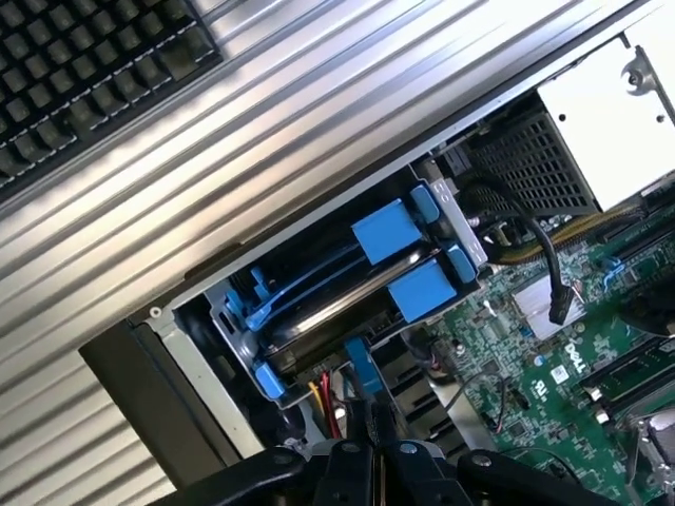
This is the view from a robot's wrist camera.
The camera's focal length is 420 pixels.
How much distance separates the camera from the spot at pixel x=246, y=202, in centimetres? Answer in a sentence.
The spot at pixel x=246, y=202 appears at a camera distance of 34.9 centimetres.
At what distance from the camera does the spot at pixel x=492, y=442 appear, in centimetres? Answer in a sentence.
From where the picture was taken, the spot at pixel x=492, y=442 is about 35.3 centimetres away.
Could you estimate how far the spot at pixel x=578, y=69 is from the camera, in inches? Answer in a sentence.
Measured from the camera, the spot at pixel x=578, y=69 is 7.0 inches away.
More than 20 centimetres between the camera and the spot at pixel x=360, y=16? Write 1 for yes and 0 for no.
1
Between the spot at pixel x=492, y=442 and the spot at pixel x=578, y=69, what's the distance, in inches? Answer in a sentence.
Measured point to point, the spot at pixel x=492, y=442 and the spot at pixel x=578, y=69 are 11.8 inches apart.
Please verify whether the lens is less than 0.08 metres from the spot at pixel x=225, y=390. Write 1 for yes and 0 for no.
0
